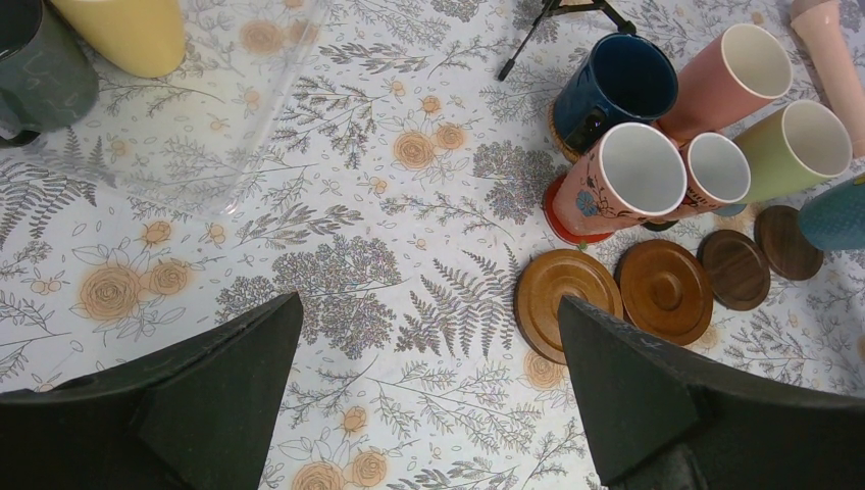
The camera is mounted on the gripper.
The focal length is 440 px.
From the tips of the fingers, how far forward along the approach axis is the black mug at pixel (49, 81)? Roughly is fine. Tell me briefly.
Around 0.21 meters forward.
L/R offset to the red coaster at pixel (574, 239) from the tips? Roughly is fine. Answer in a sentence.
I'd say 0.14 meters right.
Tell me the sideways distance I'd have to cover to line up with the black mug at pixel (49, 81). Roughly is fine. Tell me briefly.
About 0.28 meters left, I think.
